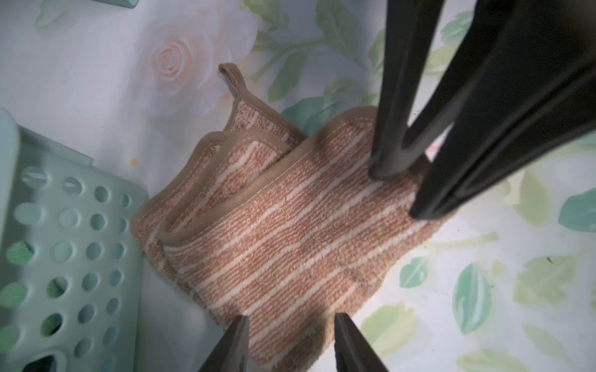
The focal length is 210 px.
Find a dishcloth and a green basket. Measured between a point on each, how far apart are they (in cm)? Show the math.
Dishcloth: pixel (290, 245), depth ≈ 12.1 cm
Green basket: pixel (64, 232), depth ≈ 10.0 cm
Offset in the image plane ≈ 10.9 cm
Depth offset = 12.1 − 10.0 = 2.1 cm
Total distance = √(offset in the image plane² + depth offset²) = √(10.9² + 2.1²) = 11.1 cm
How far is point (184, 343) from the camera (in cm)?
13.0
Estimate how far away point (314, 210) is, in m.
0.121
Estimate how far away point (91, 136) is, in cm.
16.8
